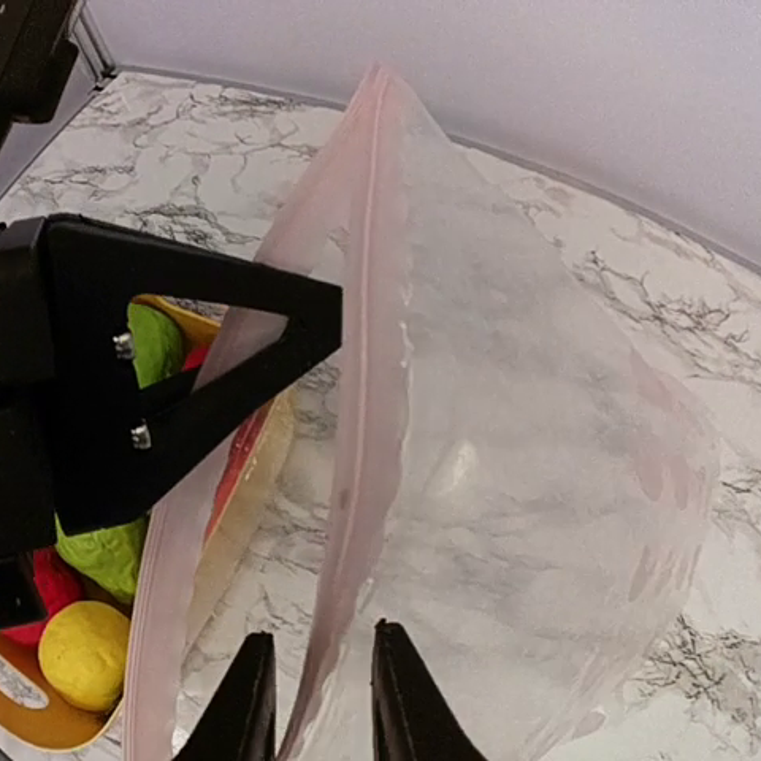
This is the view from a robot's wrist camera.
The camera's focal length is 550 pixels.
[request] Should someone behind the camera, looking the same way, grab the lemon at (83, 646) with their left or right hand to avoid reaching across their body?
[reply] left
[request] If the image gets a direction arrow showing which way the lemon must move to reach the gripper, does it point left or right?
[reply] right
